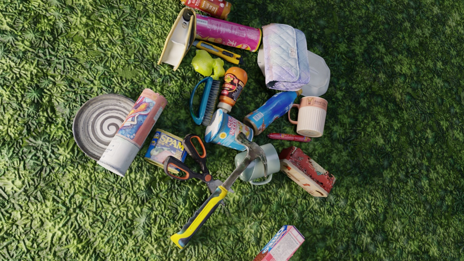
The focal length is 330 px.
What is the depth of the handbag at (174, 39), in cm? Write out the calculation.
Endpoints: (187, 6), (158, 64)
Actual span ≈ 17.3 cm
Apparent span = √((187 - 158)² + (64 - 6)²) = 65 px
Distance from the camera = focal length · actual span / apparent span = 330 · 17.3 / 65 = 87.8 cm
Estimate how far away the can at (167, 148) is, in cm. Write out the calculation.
Endpoints: (150, 143), (185, 159)
Actual span ≈ 9.8 cm
Apparent span = √((185 - 150)² + (159 - 143)²) = 38 px
Distance from the camera = focal length · actual span / apparent span = 330 · 9.8 / 38 = 85.1 cm
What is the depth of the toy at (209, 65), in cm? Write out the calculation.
Endpoints: (193, 57), (224, 73)
Actual span ≈ 10.3 cm
Apparent span = √((224 - 193)² + (73 - 57)²) = 35 px
Distance from the camera = focal length · actual span / apparent span = 330 · 10.3 / 35 = 97.1 cm
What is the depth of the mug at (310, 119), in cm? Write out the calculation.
Endpoints: (308, 96), (308, 136)
Actual span ≈ 12.5 cm
Apparent span = 136 - 96 = 40 px
Distance from the camera = focal length · actual span / apparent span = 330 · 12.5 / 40 = 103.1 cm
